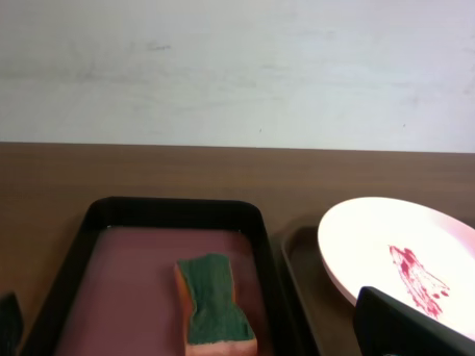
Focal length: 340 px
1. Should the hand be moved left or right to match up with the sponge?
Right.
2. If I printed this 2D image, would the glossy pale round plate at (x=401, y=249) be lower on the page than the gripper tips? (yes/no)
No.
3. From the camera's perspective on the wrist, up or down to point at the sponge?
Down.
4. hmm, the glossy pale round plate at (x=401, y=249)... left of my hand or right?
Right.
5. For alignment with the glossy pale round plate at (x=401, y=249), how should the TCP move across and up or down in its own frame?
Right by 9.0 inches, then down by 5.8 inches.
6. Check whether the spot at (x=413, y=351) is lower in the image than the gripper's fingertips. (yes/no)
Yes.
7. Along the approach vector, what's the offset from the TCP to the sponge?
4.3 inches.
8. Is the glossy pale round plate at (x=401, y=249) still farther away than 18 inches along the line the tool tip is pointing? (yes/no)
No.
